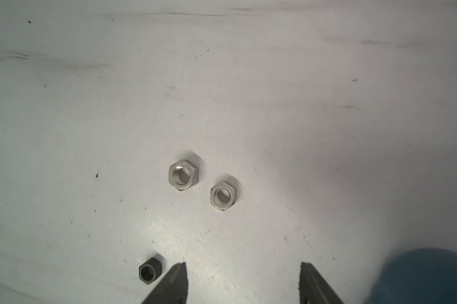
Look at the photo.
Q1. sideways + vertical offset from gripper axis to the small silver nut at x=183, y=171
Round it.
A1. 6 centimeters to the left, 0 centimeters up

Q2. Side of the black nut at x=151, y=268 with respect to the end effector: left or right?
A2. Left

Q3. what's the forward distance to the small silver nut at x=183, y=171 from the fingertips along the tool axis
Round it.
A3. 10 centimeters

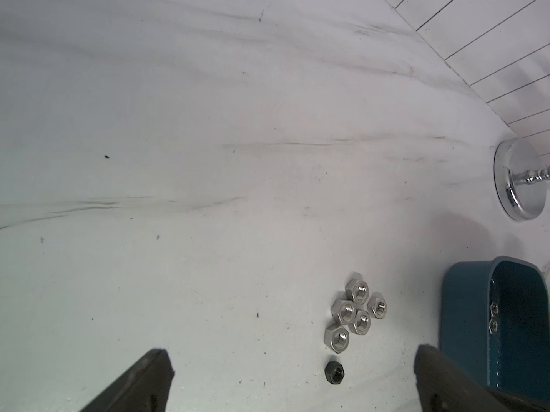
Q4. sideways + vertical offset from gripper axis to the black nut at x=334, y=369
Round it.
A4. 6 centimeters to the right, 17 centimeters down

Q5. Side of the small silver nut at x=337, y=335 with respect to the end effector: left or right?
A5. Right

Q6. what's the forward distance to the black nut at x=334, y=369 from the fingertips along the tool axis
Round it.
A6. 11 centimeters

